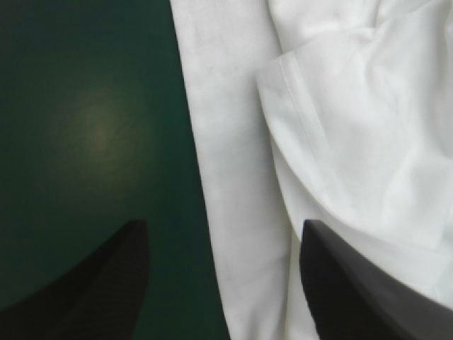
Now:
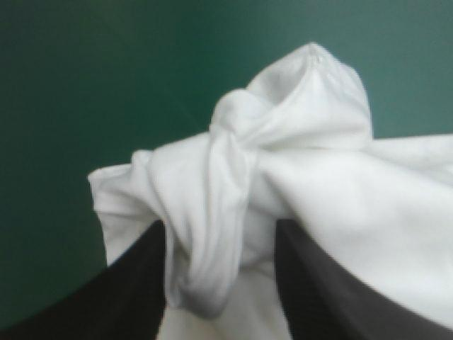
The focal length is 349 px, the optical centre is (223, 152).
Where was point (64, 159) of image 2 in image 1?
out of view
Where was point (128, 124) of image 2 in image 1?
out of view
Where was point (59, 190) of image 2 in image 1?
out of view
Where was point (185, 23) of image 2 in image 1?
out of view
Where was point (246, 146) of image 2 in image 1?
out of view
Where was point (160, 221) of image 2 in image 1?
on the gripper
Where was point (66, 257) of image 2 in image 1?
out of view
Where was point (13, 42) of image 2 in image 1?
out of view
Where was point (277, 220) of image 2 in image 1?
moved
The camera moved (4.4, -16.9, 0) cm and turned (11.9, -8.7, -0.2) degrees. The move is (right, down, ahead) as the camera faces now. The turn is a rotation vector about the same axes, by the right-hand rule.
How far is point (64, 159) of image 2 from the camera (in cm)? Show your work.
Same point in image 1: out of view, so can't triangulate
Depth by eye ≈ 17.8 cm
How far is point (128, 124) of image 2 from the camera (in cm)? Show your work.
Same point in image 1: out of view, so can't triangulate
Depth by eye ≈ 16.9 cm
